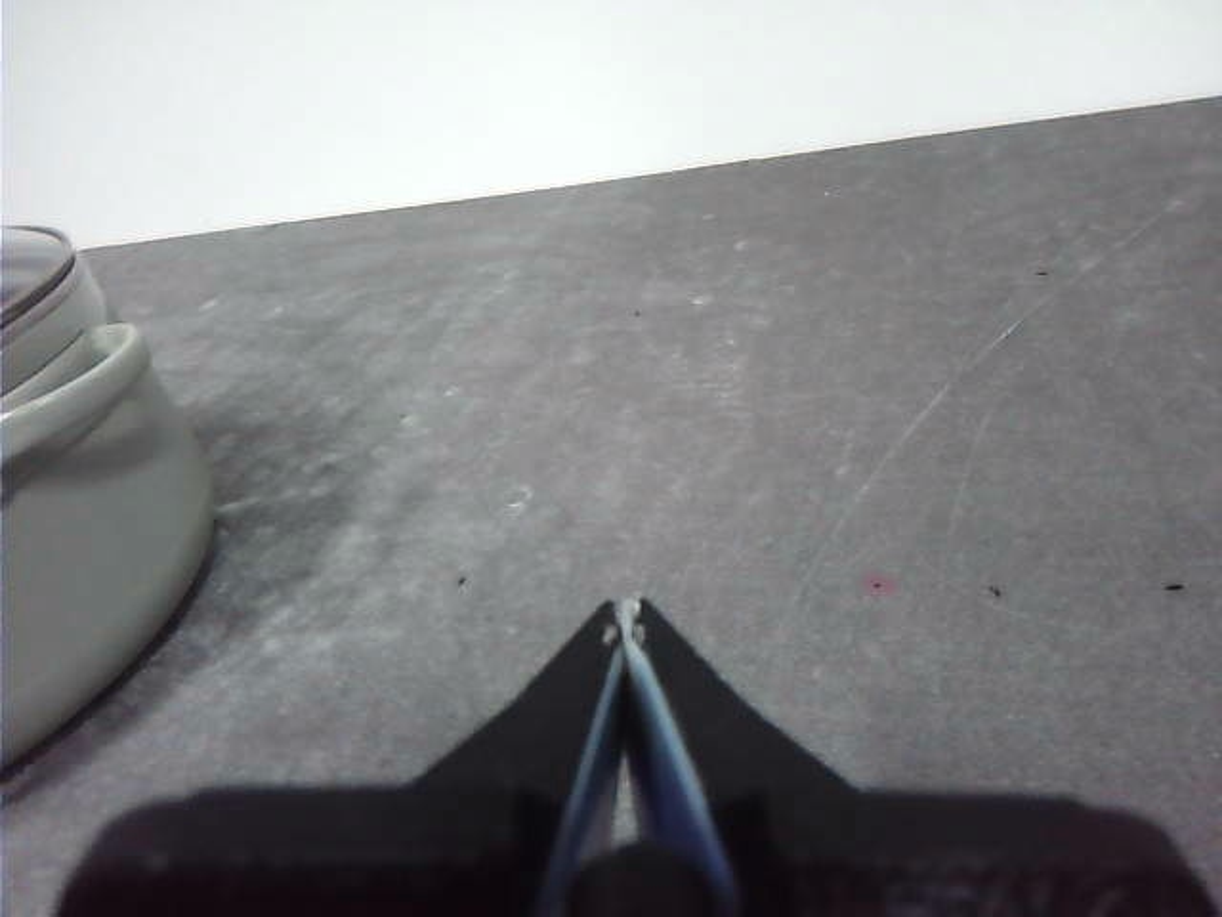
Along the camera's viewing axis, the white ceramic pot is 11.6 inches out.
